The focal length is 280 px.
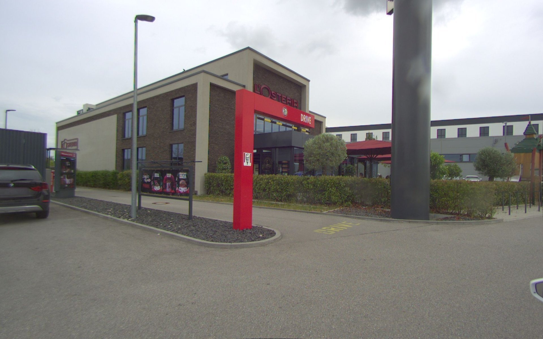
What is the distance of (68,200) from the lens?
462 inches

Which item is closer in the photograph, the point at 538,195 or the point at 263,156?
the point at 538,195

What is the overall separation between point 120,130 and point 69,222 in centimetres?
1771

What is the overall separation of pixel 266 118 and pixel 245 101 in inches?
36.8

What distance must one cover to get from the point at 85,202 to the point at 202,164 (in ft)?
21.3

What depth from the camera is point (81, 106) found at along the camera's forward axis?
110ft

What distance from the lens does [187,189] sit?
8.29 m

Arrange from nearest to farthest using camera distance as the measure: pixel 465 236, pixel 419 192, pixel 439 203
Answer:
pixel 465 236 < pixel 419 192 < pixel 439 203

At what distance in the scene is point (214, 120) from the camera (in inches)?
683

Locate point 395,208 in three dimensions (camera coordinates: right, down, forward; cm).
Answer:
(409, 120, 937)

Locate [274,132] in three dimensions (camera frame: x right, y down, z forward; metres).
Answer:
(0.05, -2.31, 16.93)

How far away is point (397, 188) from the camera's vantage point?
9.33 metres

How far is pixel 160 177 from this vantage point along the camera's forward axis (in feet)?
30.4

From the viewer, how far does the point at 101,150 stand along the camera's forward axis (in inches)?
986

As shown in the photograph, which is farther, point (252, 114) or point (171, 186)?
point (171, 186)

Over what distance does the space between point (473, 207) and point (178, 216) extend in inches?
376

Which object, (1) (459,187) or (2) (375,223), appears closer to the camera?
(2) (375,223)

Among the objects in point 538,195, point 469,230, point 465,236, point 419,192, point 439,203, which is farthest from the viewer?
point 538,195

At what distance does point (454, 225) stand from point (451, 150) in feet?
128

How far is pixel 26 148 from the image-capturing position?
41.5 ft

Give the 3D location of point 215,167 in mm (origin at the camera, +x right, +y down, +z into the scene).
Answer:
(-3508, -237, 16735)

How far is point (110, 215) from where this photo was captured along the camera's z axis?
806cm

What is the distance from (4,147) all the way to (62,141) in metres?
23.9
